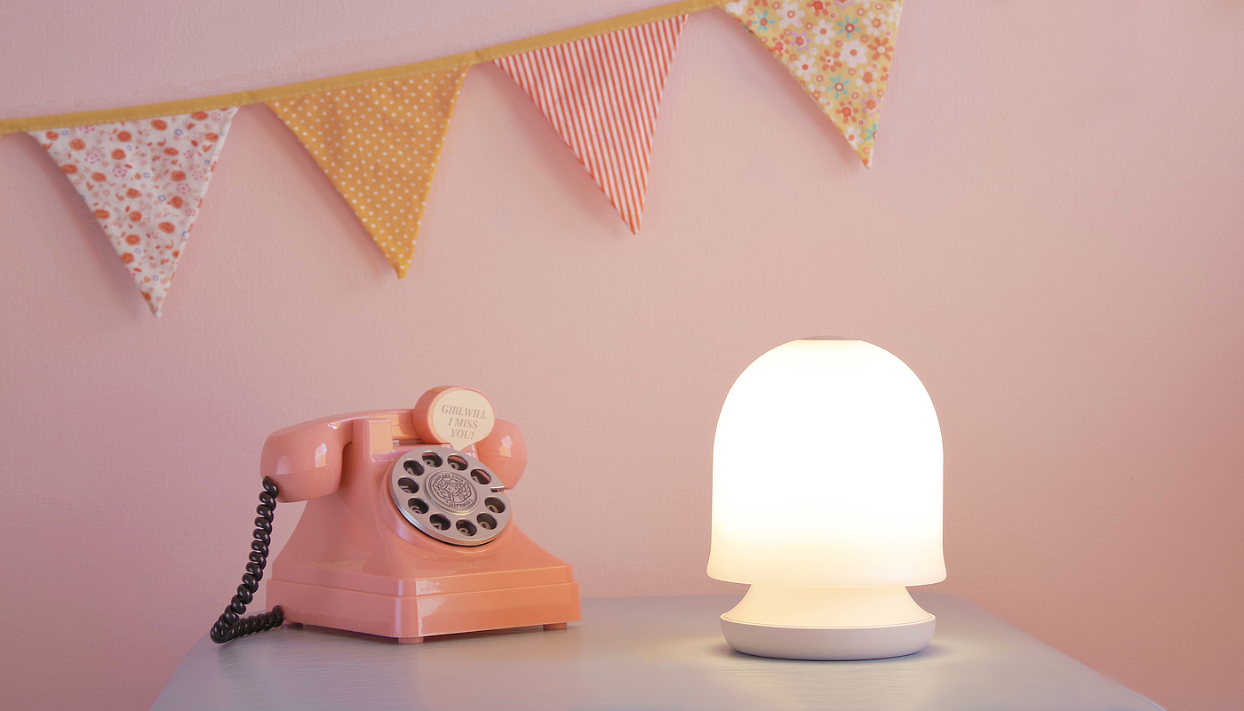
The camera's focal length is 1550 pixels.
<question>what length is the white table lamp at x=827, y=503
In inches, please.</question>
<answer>8 inches end to end.</answer>
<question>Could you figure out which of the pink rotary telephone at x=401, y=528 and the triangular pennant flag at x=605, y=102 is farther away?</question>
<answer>It's the triangular pennant flag.</answer>
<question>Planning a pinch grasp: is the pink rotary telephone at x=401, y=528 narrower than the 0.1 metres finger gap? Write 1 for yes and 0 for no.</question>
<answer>0</answer>
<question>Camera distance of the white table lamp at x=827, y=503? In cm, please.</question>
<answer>I'd estimate 95 centimetres.</answer>
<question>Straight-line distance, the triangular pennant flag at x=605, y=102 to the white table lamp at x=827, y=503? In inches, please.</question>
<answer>Roughly 19 inches.</answer>
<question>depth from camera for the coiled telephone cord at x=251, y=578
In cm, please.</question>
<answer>Around 104 centimetres.</answer>
